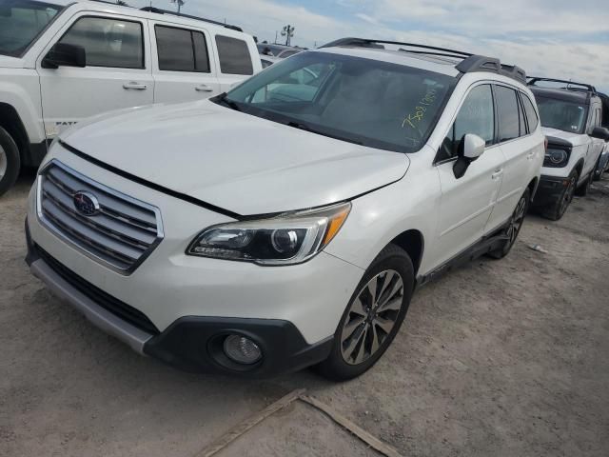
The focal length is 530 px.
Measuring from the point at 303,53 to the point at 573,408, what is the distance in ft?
10.1

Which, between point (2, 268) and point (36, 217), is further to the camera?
point (2, 268)

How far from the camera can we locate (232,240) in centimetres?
223

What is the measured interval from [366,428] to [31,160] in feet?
12.9

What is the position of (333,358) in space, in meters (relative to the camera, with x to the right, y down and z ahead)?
(0.15, 0.66, 2.69)

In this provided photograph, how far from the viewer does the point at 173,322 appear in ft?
7.31

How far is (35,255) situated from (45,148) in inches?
99.9

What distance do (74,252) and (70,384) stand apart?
68 centimetres

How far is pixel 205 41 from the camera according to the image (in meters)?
6.15

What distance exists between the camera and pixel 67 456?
221cm

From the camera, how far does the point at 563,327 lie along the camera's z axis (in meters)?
4.20

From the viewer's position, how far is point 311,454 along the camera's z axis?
2416mm

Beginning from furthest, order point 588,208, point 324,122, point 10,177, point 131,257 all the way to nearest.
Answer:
point 588,208 > point 10,177 > point 324,122 > point 131,257

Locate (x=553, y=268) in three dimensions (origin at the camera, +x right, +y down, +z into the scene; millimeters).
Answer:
(2595, 422, 5551)

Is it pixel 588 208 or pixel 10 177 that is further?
pixel 588 208

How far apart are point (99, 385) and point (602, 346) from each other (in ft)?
11.5

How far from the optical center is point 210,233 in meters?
2.21

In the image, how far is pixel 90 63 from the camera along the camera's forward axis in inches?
203

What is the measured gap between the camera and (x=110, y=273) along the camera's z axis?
2.30m

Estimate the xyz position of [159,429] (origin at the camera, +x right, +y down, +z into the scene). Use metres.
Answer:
(-0.66, 0.92, 2.43)

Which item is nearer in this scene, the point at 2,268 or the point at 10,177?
the point at 2,268

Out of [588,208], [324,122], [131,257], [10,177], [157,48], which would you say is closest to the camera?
[131,257]

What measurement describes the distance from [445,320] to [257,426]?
1.92 meters
